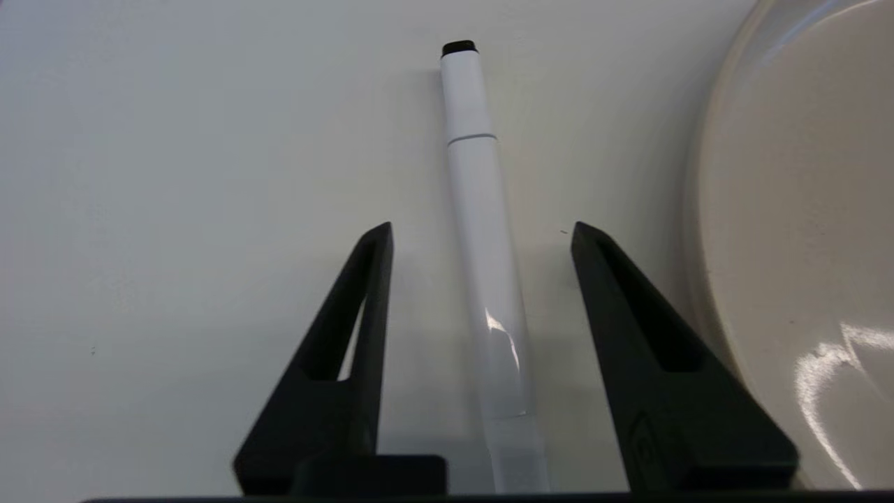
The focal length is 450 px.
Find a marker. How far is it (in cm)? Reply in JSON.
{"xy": [513, 441], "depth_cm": 12.0}
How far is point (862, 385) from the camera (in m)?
0.123
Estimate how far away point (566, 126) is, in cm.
15.8
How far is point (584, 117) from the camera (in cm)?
15.9
